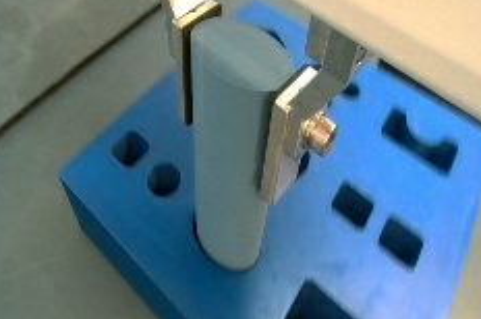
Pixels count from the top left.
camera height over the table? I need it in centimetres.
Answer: 21.9cm
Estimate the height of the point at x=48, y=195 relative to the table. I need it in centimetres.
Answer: 0.0cm
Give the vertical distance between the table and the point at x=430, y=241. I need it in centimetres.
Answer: 4.9cm
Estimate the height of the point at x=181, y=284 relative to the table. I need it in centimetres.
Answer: 4.9cm
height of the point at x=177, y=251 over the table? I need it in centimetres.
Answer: 5.0cm
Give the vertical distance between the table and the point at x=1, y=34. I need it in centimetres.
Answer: 4.6cm
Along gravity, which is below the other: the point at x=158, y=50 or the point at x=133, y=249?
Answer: the point at x=158, y=50
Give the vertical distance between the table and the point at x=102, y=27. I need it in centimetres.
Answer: 1.5cm
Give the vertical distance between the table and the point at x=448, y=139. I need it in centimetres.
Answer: 4.8cm
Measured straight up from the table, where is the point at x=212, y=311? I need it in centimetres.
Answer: 4.9cm
